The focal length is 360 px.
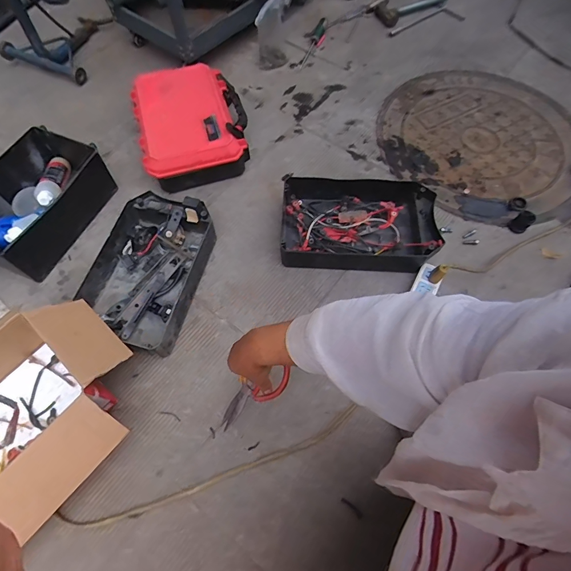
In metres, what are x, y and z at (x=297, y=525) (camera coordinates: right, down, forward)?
(0.021, 0.421, 0.635)

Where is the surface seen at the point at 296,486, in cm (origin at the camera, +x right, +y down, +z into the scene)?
(1.9, 36.8, 66.1)

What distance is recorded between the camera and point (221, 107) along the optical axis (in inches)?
37.54

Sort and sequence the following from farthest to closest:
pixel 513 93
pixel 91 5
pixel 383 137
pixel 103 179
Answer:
pixel 91 5 → pixel 513 93 → pixel 383 137 → pixel 103 179

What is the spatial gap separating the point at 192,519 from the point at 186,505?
2.5 cm

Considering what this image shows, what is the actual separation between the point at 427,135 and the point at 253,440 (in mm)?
981

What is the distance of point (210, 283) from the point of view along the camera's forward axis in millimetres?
847

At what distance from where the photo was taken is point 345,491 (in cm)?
66.3

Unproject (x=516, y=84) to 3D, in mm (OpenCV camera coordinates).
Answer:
(818, -710, 1280)

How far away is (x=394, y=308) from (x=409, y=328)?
38 millimetres

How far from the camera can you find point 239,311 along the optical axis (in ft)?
2.668

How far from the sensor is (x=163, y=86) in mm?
1000

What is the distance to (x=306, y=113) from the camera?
3.659 ft

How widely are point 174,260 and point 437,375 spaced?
2.237 ft

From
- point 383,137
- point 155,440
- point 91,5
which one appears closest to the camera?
point 155,440

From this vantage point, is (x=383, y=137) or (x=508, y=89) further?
(x=508, y=89)

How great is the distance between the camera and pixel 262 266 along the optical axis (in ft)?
2.823

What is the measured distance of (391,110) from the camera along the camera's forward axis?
1.140 metres

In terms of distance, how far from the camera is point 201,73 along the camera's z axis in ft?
3.358

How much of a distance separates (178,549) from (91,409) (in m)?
0.286

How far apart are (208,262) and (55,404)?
42.3cm

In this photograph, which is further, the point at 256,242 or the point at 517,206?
the point at 517,206
